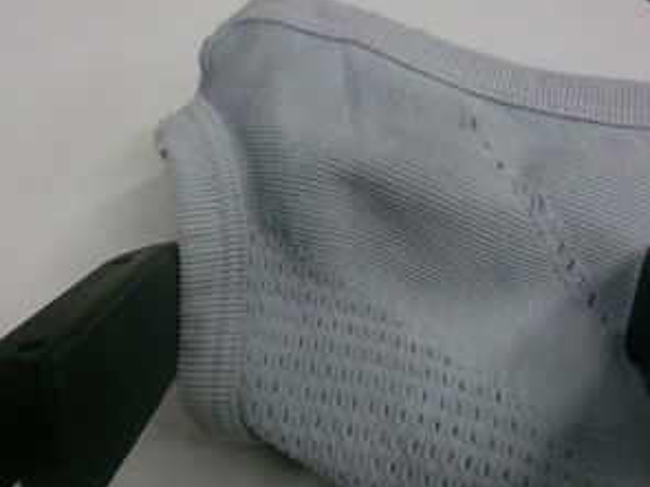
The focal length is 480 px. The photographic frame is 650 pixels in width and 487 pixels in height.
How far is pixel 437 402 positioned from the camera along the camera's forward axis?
0.083 m

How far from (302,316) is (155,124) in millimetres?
106

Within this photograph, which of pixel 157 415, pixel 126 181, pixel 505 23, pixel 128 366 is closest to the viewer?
pixel 128 366

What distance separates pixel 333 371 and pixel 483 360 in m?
0.028

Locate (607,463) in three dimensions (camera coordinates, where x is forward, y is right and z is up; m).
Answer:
(0.081, 0.051, -0.040)

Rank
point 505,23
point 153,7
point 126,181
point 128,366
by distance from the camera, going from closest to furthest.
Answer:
point 128,366 < point 126,181 < point 153,7 < point 505,23

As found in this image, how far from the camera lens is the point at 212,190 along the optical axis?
0.296 ft

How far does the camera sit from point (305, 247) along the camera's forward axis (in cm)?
9.0

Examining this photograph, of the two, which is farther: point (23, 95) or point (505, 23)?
point (505, 23)

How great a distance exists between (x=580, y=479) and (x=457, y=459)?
0.023m

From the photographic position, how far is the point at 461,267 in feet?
0.296

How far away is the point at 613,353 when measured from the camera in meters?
0.089

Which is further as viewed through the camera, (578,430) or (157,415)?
(157,415)

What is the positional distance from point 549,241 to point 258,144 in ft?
0.194

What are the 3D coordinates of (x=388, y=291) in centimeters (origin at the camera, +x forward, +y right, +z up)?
(8.9, 1.2, -0.9)

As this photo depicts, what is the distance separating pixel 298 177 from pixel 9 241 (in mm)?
90

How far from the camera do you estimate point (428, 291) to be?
3.54 inches

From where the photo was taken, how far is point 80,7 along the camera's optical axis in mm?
192

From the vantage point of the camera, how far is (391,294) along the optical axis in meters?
0.089

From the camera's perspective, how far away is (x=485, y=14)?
0.801 feet

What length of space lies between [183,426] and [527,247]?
0.085 m

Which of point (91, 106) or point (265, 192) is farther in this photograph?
point (91, 106)

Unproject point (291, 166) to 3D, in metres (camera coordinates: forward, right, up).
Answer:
(0.088, -0.006, 0.014)
